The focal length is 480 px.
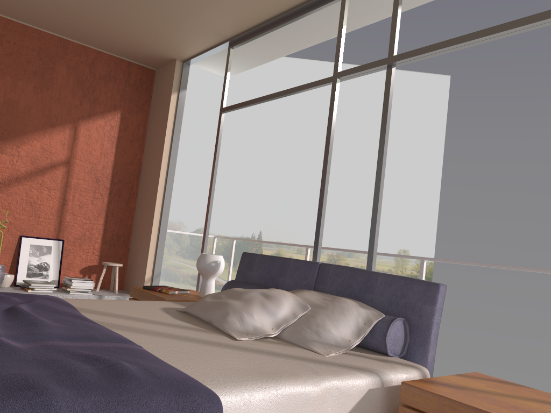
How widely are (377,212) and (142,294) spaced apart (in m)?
1.89

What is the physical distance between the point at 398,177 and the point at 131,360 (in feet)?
72.8

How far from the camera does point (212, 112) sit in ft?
75.7

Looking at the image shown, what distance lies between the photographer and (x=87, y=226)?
573cm

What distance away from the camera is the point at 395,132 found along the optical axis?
22.9m

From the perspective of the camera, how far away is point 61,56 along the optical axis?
5532 mm

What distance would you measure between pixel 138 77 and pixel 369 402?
5345mm

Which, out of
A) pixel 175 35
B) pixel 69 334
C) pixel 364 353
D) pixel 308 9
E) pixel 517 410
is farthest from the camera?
pixel 175 35

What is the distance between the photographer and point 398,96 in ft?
75.8

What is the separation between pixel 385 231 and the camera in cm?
2251

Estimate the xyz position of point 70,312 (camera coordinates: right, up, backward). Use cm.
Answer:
(-99, -51, -231)

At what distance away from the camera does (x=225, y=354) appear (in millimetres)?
1900

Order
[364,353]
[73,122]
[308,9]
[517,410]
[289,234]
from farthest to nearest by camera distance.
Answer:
[289,234]
[73,122]
[308,9]
[364,353]
[517,410]

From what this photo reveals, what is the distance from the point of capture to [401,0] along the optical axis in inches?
134

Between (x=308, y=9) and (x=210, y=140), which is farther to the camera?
(x=210, y=140)

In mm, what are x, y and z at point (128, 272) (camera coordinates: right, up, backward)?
(-1833, -831, -5967)

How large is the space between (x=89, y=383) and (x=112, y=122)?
513 centimetres

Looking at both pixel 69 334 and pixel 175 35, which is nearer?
pixel 69 334

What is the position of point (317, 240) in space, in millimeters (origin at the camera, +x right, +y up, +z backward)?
(318, -253, -3592)

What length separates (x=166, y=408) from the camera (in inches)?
50.4

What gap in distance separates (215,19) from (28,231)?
310cm

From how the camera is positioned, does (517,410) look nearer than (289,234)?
Yes

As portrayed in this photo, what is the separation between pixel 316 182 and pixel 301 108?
370cm
